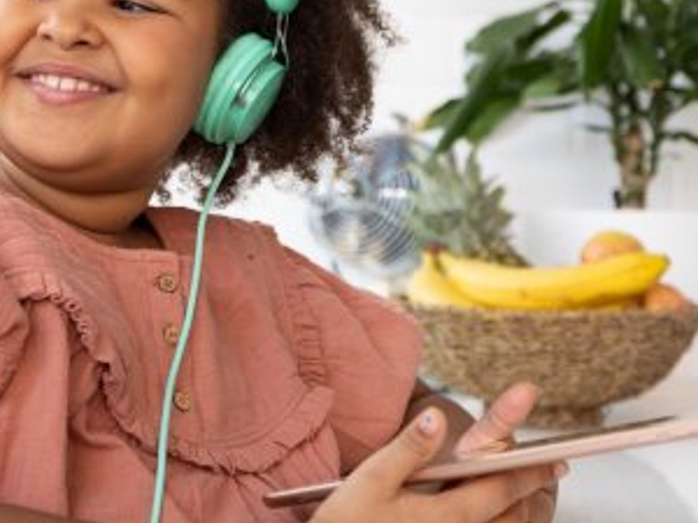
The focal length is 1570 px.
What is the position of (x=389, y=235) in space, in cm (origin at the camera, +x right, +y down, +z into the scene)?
(6, -4, 237)

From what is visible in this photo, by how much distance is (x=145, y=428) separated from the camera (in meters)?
0.96

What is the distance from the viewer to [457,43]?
2532 millimetres

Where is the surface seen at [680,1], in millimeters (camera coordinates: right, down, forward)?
(476, -376, 2281)

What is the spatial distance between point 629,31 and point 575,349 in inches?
24.6

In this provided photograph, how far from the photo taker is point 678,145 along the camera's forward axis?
2593 millimetres

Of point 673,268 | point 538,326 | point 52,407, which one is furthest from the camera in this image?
point 673,268

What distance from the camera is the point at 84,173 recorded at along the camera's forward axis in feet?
3.59

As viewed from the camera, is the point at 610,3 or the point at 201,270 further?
the point at 610,3

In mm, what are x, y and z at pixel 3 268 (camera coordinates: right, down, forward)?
(-201, 4, 902)

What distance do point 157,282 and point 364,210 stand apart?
1314 mm

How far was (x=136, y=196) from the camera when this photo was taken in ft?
3.79

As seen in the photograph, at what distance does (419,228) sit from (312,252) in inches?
14.4

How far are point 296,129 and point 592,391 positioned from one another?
68cm

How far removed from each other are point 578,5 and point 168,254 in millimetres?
1596

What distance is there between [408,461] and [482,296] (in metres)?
1.11

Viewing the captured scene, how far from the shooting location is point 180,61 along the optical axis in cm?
111

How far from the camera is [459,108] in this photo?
2323 millimetres

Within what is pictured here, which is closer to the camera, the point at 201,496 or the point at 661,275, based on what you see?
the point at 201,496

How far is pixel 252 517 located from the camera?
986mm

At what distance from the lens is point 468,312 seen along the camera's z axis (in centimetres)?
189

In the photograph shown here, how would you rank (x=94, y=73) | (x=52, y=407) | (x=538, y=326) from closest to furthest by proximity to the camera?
(x=52, y=407) < (x=94, y=73) < (x=538, y=326)

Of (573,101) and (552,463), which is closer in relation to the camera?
(552,463)
